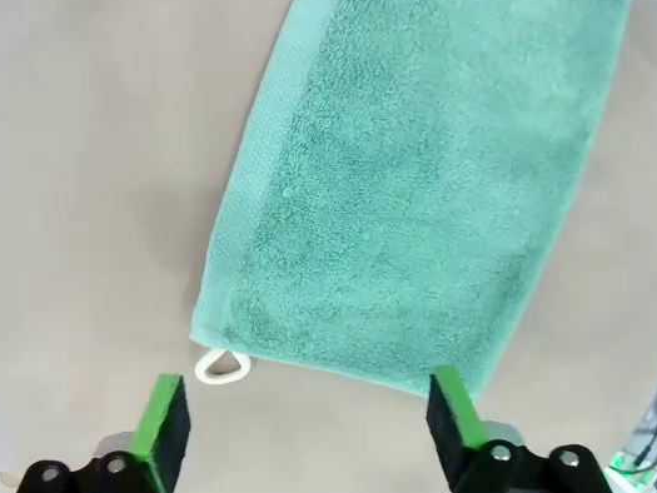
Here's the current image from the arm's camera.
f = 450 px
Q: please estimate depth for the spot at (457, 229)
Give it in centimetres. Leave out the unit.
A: 23.5
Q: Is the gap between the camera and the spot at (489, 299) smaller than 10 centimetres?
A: no
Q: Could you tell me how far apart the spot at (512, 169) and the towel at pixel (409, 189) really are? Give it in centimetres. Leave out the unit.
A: 6.1
